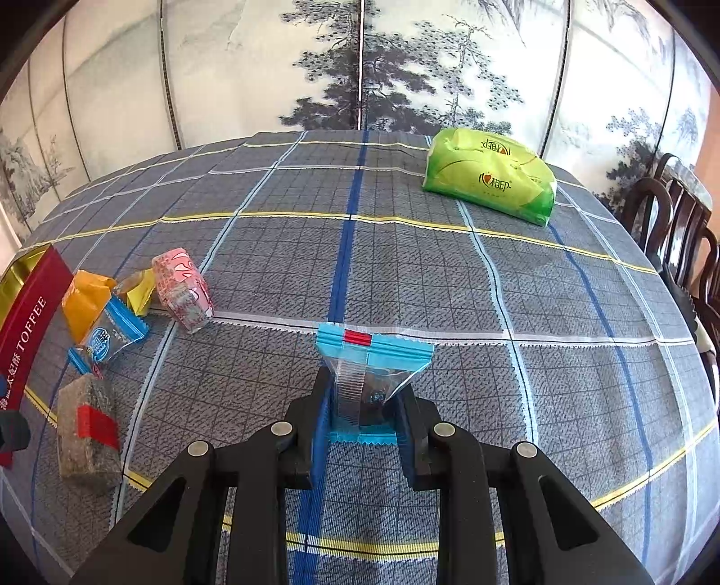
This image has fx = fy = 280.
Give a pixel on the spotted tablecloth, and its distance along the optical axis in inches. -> I can't spot any spotted tablecloth.
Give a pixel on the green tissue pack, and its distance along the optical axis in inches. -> [493, 182], 8.5 in
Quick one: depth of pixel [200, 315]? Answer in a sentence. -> It's 5.5 in away.
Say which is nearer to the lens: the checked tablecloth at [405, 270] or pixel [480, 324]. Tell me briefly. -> Pixel [480, 324], it seems.
